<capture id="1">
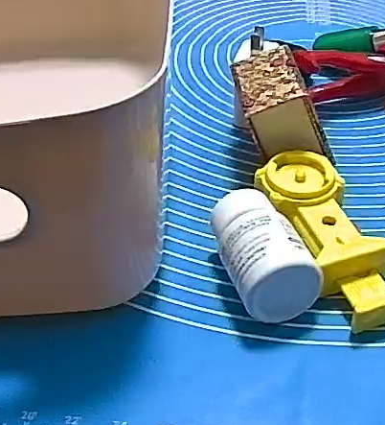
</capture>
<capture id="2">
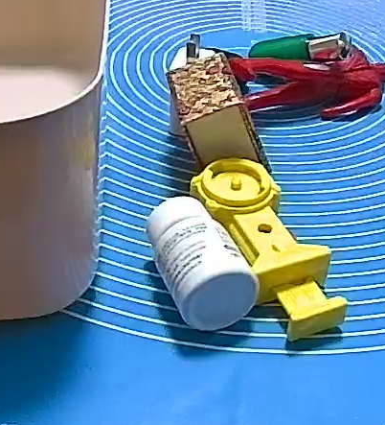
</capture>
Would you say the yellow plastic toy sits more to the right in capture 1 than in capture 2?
Yes
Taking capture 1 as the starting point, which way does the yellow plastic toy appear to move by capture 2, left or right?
Left
